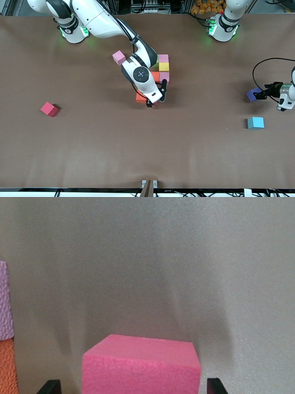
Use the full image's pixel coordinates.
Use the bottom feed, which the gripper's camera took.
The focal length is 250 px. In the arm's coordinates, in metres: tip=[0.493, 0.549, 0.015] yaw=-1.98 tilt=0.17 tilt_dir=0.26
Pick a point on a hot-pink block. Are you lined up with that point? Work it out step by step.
Hot-pink block: at (140, 388)
Spot straight below the gripper: (134, 382)
Error right in the picture ≈ 0.010 m
Error up in the picture ≈ 0.012 m (measured parallel to the ground, though from here the point appears below the landing spot)
Picture right, in the arm's axes = (cos(yaw), sin(yaw)) = (cos(-1.98), sin(-1.98)) = (-0.398, -0.917)
Picture up, in the arm's axes = (-sin(yaw), cos(yaw)) = (0.917, -0.398)
Move = error right × picture right + error up × picture up = 0.010 × (-0.398, -0.917) + 0.012 × (0.917, -0.398) = (0.007, -0.014) m
Goal = tip + move = (0.493, 0.549) + (0.007, -0.014) = (0.500, 0.535) m
Distance to move = √(0.007² + (-0.014)²) = 0.016 m
Lined up (within 0.02 m)? 0.016 < 0.02, so yes
